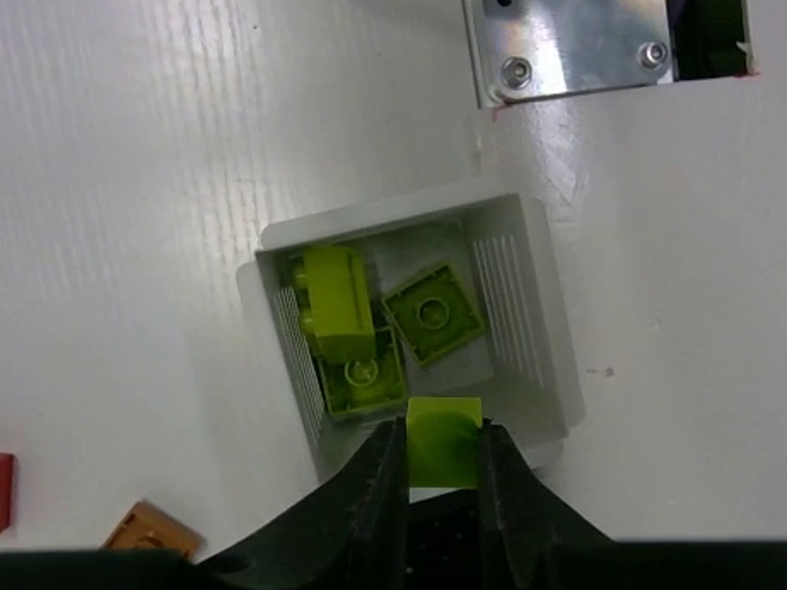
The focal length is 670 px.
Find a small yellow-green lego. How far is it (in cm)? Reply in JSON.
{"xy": [444, 432], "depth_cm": 14.1}
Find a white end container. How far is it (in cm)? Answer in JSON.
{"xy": [523, 314], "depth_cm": 21.8}
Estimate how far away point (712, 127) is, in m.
0.298
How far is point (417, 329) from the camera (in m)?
0.278
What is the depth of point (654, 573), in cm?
3.3
